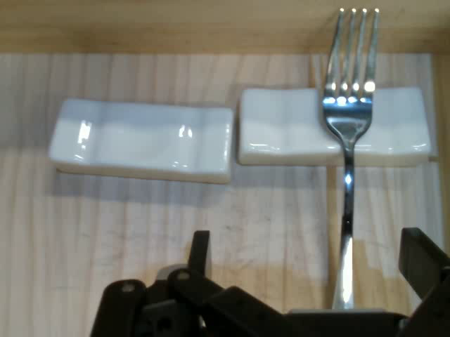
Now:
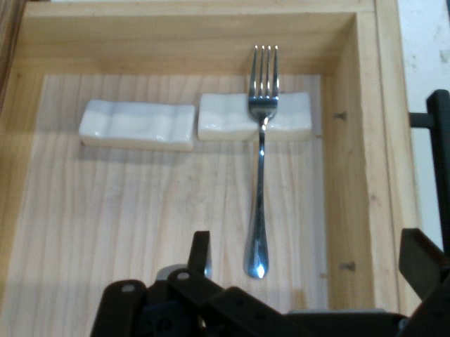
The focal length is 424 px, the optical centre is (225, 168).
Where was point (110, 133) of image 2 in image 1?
[100, 156]
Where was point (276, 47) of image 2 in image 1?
[376, 11]
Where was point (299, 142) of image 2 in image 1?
[402, 167]
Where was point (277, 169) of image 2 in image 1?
[367, 213]
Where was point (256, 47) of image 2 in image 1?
[342, 11]
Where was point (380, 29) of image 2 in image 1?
out of view
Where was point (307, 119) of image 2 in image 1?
[421, 135]
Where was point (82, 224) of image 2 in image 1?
[63, 301]
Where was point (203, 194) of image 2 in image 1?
[249, 254]
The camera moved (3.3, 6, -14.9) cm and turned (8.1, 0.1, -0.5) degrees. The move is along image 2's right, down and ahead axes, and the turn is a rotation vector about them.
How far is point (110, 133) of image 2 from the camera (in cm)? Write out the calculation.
Same point in image 1: (100, 156)
Lens distortion: small
With the camera's turn undone = (100, 156) rotated by (-8.1, -0.1, 0.5) degrees = (98, 215)
Shift in y = 215 - 133 = 82 px
Pixels from centre = 215 - 168 = 47 px
Depth = (focal length × move down - pixels from centre × move ahead) / shift = (424 × 6 - 47 × (-14.9)) / 82 = (2544 - (-700.3)) / 82 = 3244.3 / 82 = 39.6 cm
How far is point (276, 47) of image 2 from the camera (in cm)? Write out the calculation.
Same point in image 1: (376, 11)
Lens distortion: small
With the camera's turn undone = (376, 11) rotated by (-8.1, -0.1, 0.5) degrees = (370, 77)
Shift in x = 370 - 276 = 94 px
Pixels from centre = 370 - 225 = 145 px
Depth = (focal length × move right - pixels from centre × move ahead) / shift = (424 × 3.3 - 145 × (-14.9)) / 94 = (1399.2 - (-2160.5)) / 94 = 3559.7 / 94 = 37.9 cm
